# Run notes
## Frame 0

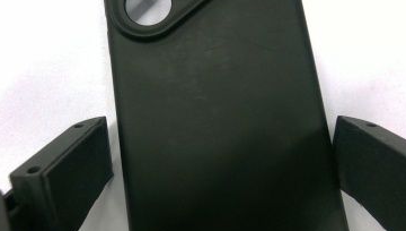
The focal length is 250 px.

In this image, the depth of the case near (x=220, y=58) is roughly 8.7 centimetres.
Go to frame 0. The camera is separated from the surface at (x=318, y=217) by 8.2 centimetres.
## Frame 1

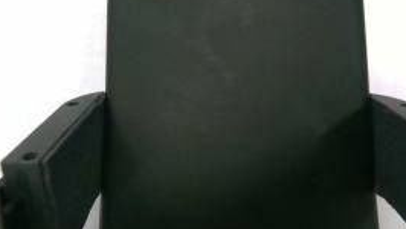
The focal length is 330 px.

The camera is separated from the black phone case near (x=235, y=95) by 9.2 centimetres.
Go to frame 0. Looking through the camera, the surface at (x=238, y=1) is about 9.8 centimetres away.
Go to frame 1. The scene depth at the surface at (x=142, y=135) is 9.4 centimetres.
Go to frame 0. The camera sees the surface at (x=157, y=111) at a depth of 8.5 centimetres.
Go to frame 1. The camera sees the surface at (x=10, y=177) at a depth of 6.5 centimetres.
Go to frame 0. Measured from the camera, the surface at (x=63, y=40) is 10.5 centimetres away.
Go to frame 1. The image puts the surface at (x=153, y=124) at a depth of 9.3 centimetres.
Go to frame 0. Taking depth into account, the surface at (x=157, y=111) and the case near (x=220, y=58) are 2.9 centimetres apart.
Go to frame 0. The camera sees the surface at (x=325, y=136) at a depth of 8.6 centimetres.
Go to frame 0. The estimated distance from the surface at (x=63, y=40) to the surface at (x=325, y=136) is 11.2 centimetres.
